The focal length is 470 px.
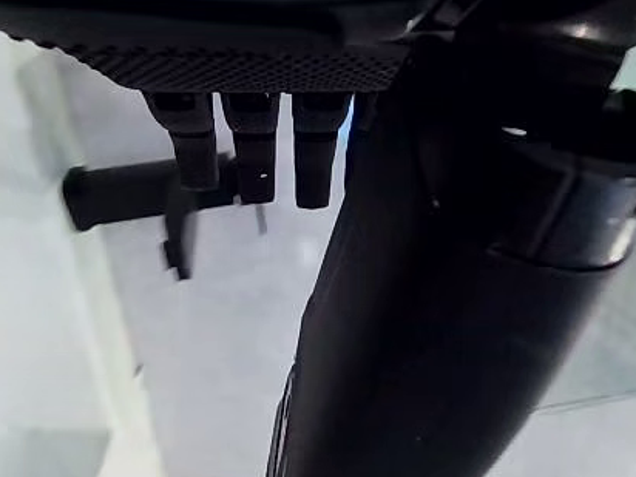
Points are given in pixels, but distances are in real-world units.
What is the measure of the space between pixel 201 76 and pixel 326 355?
5.1 centimetres

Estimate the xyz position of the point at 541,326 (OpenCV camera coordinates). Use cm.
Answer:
(2.9, 1.1, 5.9)

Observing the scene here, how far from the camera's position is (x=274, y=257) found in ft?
1.748

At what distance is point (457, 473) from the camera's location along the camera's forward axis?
0.080m

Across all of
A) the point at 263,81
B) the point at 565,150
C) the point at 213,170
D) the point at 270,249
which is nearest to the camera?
the point at 565,150

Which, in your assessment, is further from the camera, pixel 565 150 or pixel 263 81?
pixel 263 81

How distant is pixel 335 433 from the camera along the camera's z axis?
0.268 feet

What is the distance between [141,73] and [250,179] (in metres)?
0.084

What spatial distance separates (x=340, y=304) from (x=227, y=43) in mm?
42

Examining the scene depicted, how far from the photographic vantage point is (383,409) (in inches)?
2.93

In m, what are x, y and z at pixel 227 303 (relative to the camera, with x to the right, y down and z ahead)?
(-0.104, 0.076, 0.541)

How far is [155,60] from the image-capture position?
0.069 m

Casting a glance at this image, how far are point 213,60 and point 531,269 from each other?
5.2cm

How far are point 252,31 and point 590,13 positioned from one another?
36 millimetres

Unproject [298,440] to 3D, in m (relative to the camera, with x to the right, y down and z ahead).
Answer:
(-0.004, 0.040, 0.093)

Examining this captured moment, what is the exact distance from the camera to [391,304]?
2.54 inches

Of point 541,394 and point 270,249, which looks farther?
point 270,249

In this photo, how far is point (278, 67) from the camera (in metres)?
0.068

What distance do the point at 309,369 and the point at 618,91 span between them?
65 millimetres

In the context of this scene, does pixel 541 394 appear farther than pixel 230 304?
No

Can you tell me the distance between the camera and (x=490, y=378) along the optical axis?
66 mm

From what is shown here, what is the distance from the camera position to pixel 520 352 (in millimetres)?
62

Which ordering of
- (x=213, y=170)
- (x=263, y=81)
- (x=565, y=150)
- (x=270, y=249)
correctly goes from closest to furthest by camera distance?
1. (x=565, y=150)
2. (x=263, y=81)
3. (x=213, y=170)
4. (x=270, y=249)
